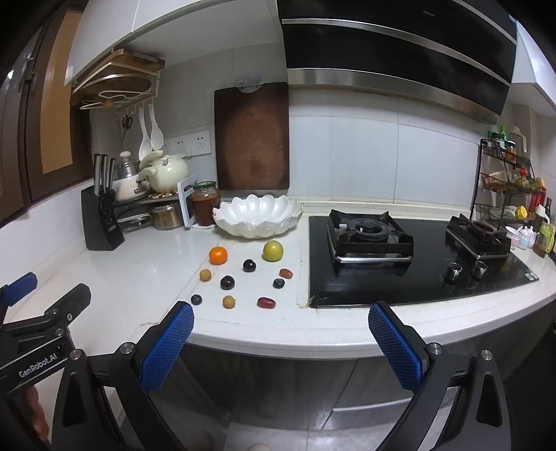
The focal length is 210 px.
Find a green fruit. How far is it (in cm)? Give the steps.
Position in the image: (273, 250)
Edge pixels: (271, 261), (275, 240)
Apparent span = sqrt((275 - 271)**2 + (261 - 240)**2) = 21 px
True span ~ 5.0 cm
Distance = focal length * true span / apparent span = 210 * 5.0 / 21 = 50.0 cm
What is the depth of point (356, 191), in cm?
75.0
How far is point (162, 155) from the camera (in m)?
0.610
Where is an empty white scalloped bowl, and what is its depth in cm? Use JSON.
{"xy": [258, 216], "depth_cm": 74.4}
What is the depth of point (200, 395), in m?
0.461
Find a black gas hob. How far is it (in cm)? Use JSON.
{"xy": [410, 257], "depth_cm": 45.5}
